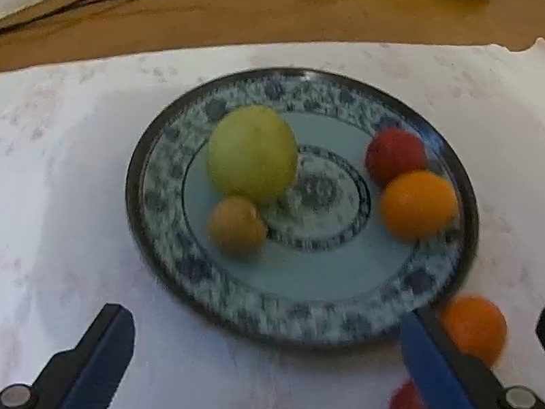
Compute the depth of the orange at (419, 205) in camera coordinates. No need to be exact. 18 centimetres.
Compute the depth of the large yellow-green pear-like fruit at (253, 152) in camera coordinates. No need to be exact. 18 centimetres.
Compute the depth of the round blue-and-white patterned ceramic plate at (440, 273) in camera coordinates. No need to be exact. 18 centimetres.
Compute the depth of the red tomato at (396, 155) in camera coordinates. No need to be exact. 20 centimetres.
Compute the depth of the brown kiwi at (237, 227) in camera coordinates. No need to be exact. 17 centimetres.
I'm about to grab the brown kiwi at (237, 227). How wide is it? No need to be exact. 2 centimetres.
